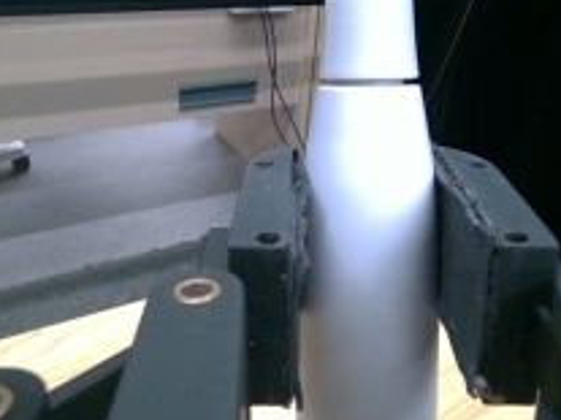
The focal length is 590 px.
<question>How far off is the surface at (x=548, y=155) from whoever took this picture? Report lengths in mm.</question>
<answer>In this image, the depth of the surface at (x=548, y=155) is roughly 1360 mm.</answer>
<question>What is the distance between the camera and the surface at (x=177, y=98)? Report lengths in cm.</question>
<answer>From the lens, the surface at (x=177, y=98) is about 141.4 cm away.</answer>
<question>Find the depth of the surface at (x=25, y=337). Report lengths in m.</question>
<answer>From the viewpoint of this photo, the surface at (x=25, y=337) is 0.418 m away.</answer>
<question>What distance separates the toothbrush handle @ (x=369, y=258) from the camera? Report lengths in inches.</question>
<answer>From the viewpoint of this photo, the toothbrush handle @ (x=369, y=258) is 3.7 in away.</answer>
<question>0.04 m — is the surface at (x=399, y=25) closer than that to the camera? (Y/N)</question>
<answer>N</answer>
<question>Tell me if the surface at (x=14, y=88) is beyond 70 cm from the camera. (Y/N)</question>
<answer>Y</answer>
